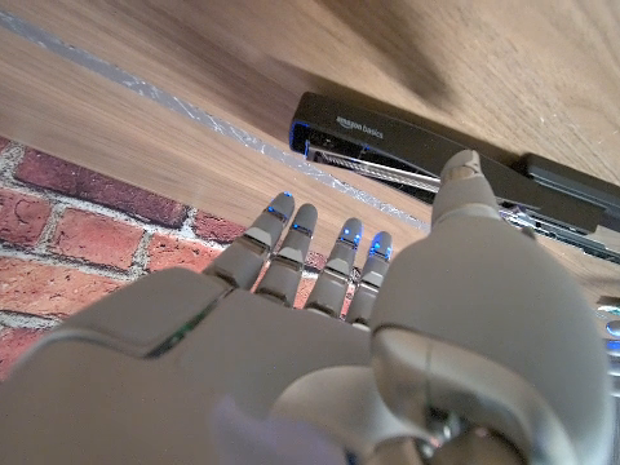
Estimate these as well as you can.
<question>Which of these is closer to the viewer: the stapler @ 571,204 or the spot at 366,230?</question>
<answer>The stapler @ 571,204.</answer>
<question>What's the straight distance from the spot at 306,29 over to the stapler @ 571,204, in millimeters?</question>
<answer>177 millimeters.</answer>
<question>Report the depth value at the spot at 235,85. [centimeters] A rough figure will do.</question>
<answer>18 centimeters.</answer>
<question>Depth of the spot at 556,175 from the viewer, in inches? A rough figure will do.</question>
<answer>6 inches.</answer>
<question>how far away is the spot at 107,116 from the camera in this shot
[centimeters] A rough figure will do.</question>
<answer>26 centimeters.</answer>
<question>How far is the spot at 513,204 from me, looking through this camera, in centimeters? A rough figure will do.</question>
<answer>16 centimeters.</answer>
